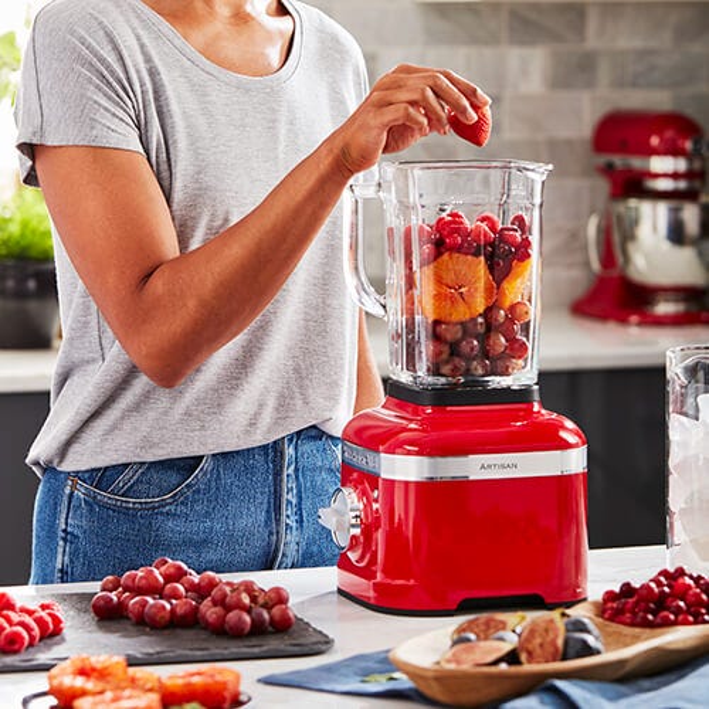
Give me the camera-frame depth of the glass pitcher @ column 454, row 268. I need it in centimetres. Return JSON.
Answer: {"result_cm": 206}
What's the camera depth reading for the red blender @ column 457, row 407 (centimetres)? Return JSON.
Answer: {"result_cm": 206}
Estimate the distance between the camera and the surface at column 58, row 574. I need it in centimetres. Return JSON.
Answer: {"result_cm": 226}
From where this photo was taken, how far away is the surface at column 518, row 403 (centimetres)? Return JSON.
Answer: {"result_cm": 208}
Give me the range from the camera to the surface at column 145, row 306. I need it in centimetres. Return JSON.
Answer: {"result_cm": 213}
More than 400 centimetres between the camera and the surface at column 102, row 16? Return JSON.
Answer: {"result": false}
